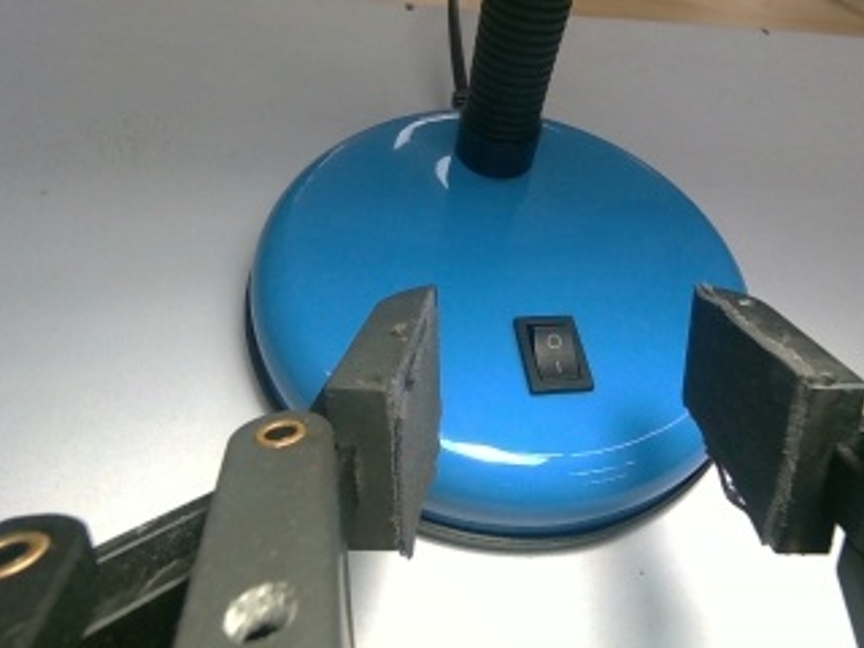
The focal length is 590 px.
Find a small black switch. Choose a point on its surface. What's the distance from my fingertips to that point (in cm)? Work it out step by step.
Where the fingertips would meet: pixel (558, 357), depth ≈ 11.2 cm
Small black switch: pixel (554, 360), depth ≈ 13.5 cm
Ahead = object depth - fingertip depth = 13.5 - 11.2 = 2.3 cm
Right of the fingertips ≈ 0.1 cm
Down from the fingertips ≈ 0.2 cm
Total distance = sqrt(ahead^2 + right^2 + down^2) = sqrt(2.3^2 + 0.1^2 + 0.2^2) = 2.3 cm
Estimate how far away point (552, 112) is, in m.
0.243
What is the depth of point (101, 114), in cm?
19.6
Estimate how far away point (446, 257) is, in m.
0.151
